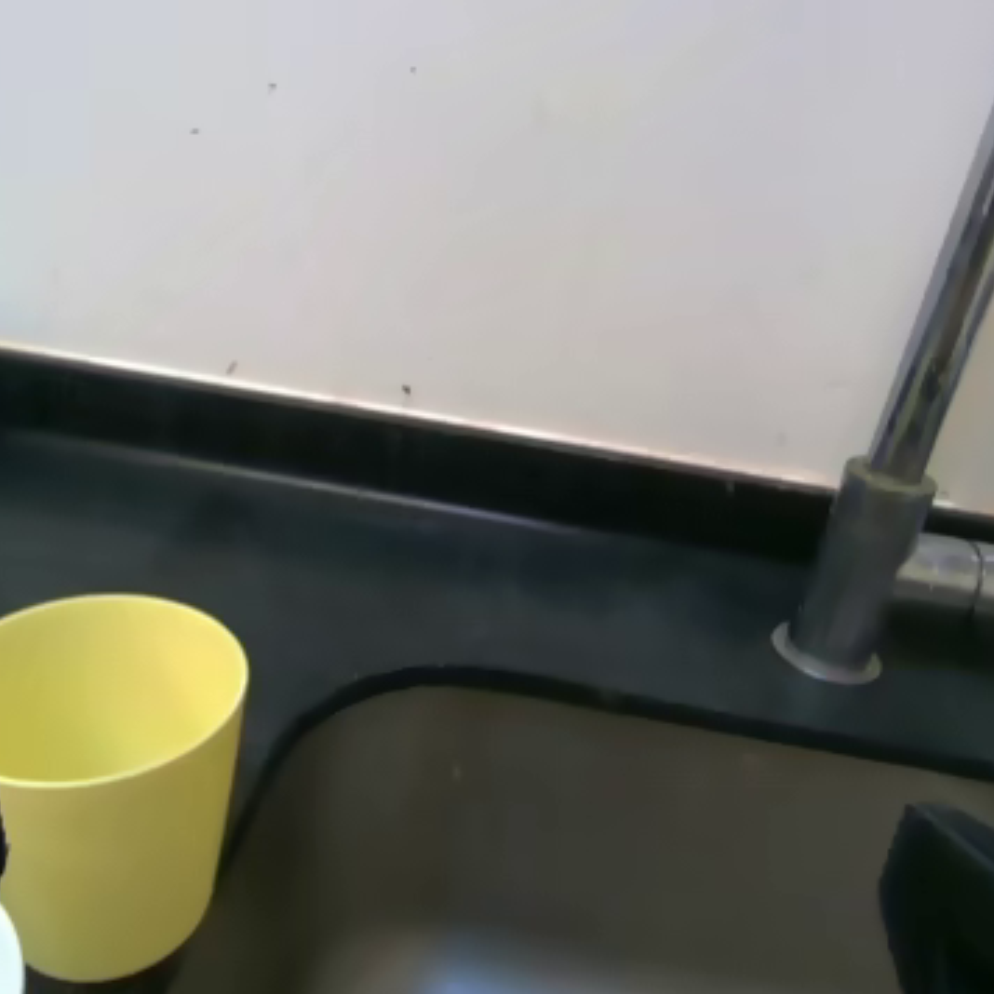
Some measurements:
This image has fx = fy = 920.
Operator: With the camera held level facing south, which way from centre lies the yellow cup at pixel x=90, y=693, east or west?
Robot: east
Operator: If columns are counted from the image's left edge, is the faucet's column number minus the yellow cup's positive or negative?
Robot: positive
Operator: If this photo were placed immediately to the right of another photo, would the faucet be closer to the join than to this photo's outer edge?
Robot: no
